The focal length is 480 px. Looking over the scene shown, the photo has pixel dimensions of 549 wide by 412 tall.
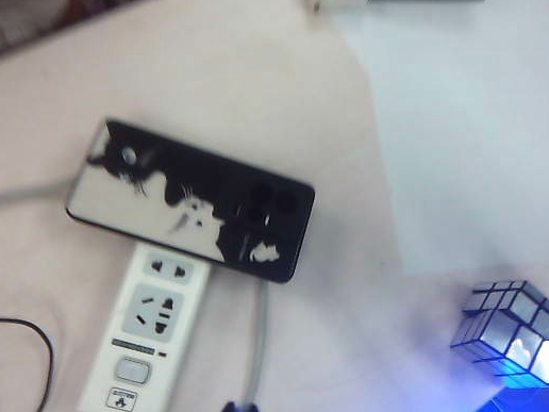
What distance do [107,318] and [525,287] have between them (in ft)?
1.029

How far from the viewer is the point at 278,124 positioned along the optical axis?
43.5 centimetres

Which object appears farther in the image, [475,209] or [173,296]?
[475,209]

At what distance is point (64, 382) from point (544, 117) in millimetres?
489

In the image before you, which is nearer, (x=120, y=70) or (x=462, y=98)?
(x=120, y=70)

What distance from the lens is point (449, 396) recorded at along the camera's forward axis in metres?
0.387

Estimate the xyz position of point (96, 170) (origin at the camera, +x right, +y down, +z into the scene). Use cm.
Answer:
(-12.8, -2.5, 35.2)

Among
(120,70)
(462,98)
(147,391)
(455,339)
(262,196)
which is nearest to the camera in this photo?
(147,391)

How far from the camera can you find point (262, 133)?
430 millimetres

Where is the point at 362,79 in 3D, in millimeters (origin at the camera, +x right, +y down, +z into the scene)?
(83, -120, 460)

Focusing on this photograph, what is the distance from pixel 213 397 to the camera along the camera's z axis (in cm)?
36.4

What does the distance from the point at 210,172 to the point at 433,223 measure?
0.206m

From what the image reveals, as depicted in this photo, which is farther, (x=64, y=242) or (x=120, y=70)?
(x=120, y=70)

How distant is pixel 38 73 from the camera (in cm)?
41.6

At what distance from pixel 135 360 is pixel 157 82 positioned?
0.771ft

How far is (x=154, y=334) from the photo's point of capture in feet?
1.108

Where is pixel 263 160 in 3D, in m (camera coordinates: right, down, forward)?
(-0.010, -0.040, 0.424)

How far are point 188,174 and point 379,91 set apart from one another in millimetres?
209

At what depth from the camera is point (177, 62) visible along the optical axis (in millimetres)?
438

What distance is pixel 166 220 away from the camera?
349 millimetres

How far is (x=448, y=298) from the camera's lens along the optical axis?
1.349ft

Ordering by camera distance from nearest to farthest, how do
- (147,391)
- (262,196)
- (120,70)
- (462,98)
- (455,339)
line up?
(147,391) → (262,196) → (455,339) → (120,70) → (462,98)

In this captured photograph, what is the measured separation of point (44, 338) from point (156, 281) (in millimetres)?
94
